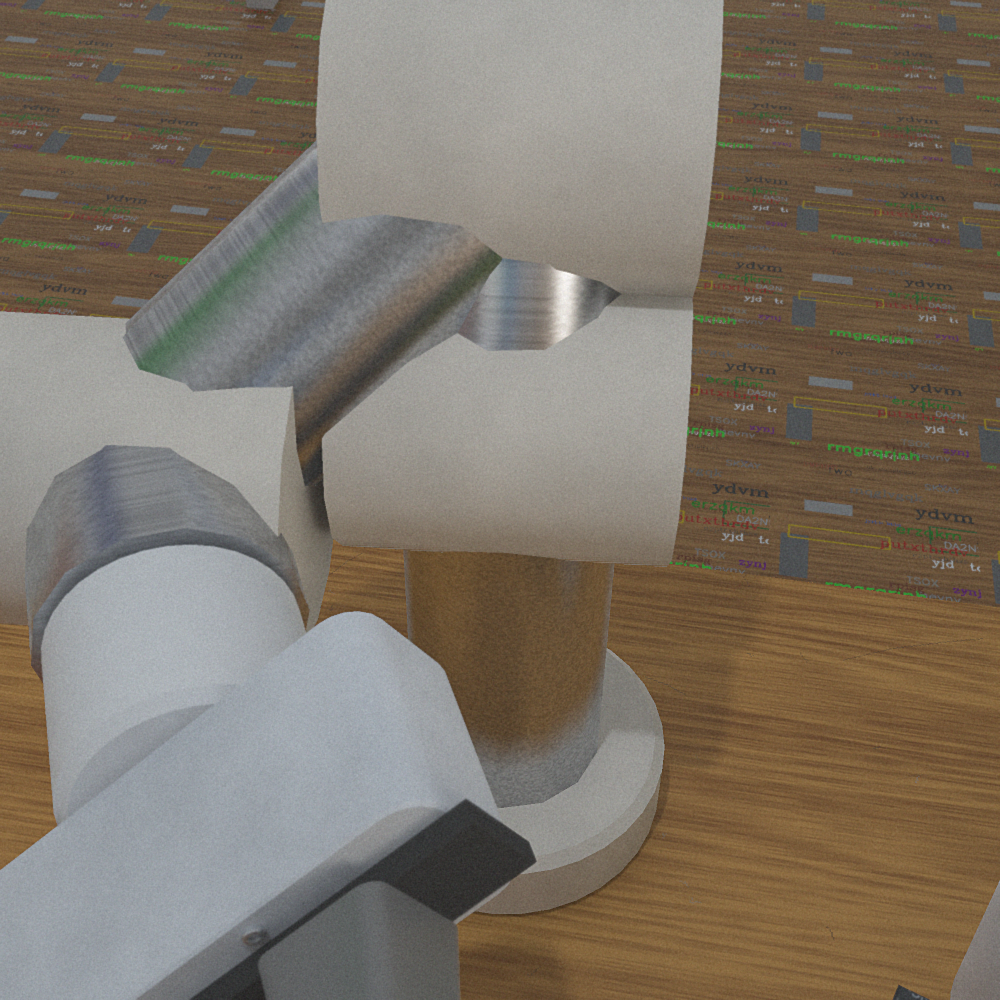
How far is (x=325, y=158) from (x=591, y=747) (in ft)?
0.844

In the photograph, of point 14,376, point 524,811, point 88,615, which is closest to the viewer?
point 88,615

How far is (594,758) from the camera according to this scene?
54.0 centimetres

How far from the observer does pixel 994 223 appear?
2.022m

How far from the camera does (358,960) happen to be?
0.851ft

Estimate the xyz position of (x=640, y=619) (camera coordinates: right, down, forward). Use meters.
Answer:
(0.063, 0.053, 0.638)

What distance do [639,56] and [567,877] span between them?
0.296 m

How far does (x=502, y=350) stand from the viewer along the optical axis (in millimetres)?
394

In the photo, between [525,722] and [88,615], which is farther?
[525,722]

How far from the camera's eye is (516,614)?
0.452m

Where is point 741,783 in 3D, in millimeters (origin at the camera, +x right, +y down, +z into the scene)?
(97, 114, 575)

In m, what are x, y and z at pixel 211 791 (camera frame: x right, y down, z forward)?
(-0.060, 0.061, 0.298)

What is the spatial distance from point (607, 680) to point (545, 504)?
18.2cm

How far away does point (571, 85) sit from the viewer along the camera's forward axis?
357mm

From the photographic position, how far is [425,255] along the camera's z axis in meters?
0.376

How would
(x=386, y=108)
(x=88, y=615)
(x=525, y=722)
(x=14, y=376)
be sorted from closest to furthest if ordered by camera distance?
(x=88, y=615)
(x=386, y=108)
(x=14, y=376)
(x=525, y=722)

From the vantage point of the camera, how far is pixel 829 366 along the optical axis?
178.3 cm

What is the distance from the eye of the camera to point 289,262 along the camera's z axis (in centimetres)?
37.9

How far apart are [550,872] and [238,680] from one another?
0.748 ft

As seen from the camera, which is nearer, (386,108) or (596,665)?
(386,108)

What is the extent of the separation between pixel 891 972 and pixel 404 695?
30.4 centimetres

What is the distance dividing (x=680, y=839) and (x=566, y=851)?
64mm

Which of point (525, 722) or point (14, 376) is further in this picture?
point (525, 722)
